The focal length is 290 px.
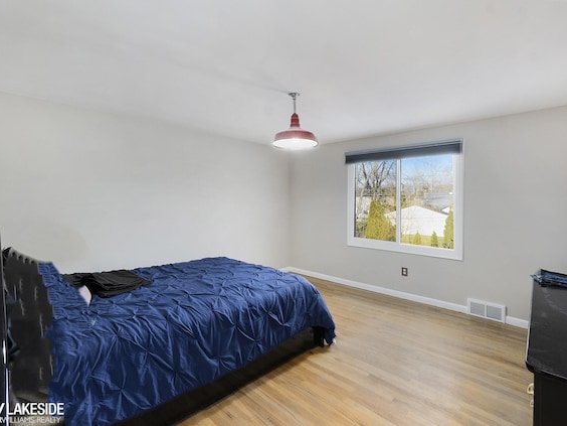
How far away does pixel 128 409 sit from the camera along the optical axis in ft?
5.09

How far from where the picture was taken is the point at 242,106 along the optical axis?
2.87m

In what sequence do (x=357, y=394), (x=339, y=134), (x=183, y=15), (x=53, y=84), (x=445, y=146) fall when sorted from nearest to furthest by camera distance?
(x=183, y=15) < (x=357, y=394) < (x=53, y=84) < (x=445, y=146) < (x=339, y=134)

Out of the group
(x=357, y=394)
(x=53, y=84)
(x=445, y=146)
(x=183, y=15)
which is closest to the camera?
(x=183, y=15)

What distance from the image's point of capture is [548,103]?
8.51 feet

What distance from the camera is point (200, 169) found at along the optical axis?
395cm

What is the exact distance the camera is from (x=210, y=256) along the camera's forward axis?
4103 millimetres

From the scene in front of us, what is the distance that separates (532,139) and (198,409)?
375 centimetres

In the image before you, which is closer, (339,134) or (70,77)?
(70,77)

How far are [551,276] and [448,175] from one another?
5.48 feet

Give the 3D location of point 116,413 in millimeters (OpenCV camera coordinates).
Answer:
(-849, 1019, 1513)

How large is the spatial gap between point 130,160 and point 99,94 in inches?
32.9

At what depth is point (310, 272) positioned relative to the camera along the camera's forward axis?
4.93 meters

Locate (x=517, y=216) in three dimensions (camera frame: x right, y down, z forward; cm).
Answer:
(244, 3, 292)

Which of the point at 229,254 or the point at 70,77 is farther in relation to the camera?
the point at 229,254

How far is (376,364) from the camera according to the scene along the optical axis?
7.67 feet

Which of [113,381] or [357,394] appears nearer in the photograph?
[113,381]

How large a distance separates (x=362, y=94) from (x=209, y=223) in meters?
2.60

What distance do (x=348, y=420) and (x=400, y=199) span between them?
290 centimetres

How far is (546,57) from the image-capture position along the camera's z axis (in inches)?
71.5

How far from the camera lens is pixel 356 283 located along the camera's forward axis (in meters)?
4.30

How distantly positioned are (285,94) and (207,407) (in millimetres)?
2442

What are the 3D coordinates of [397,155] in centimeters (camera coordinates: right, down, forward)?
(151, -76, 376)
